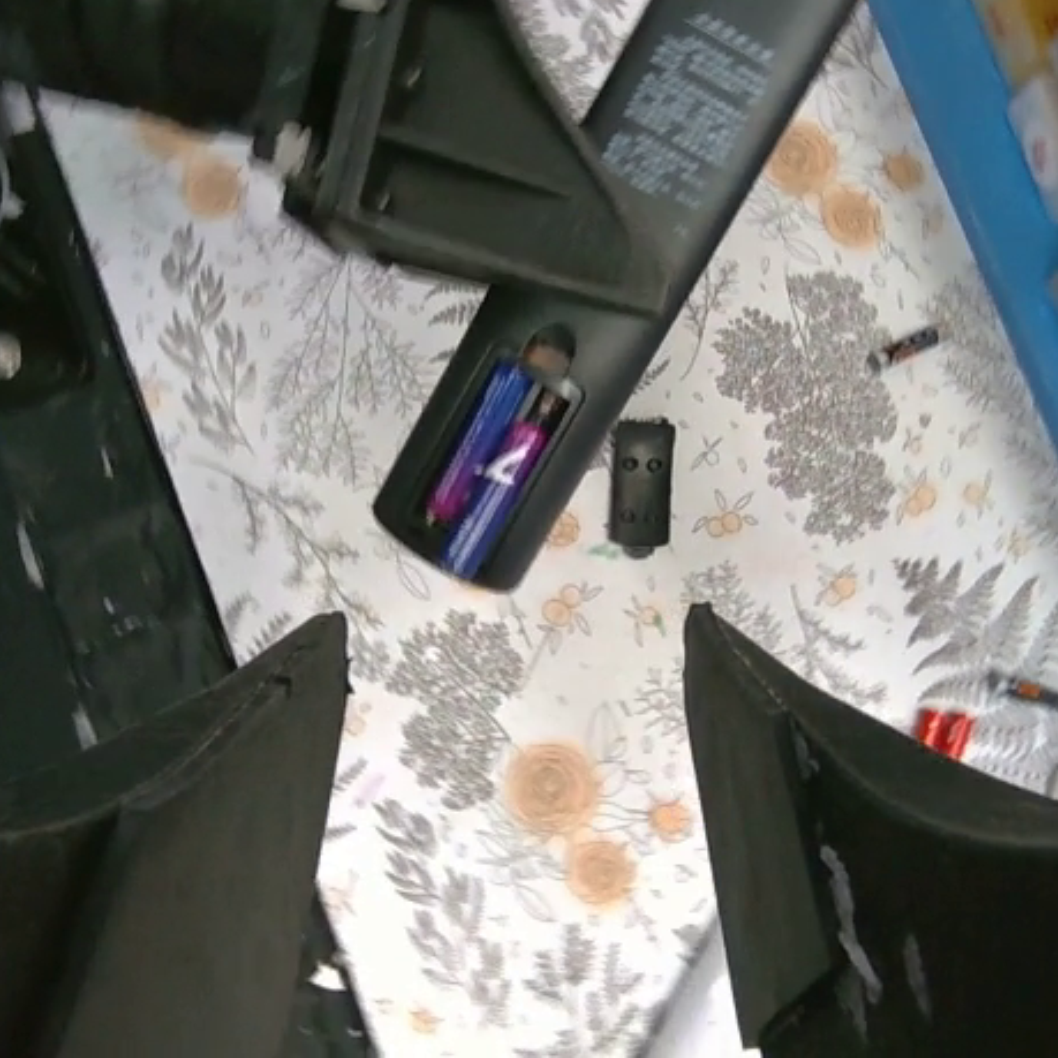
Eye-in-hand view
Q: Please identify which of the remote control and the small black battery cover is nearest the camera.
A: remote control
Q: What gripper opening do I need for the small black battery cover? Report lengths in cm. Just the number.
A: 2.7
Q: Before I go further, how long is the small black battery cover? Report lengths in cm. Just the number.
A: 6.2
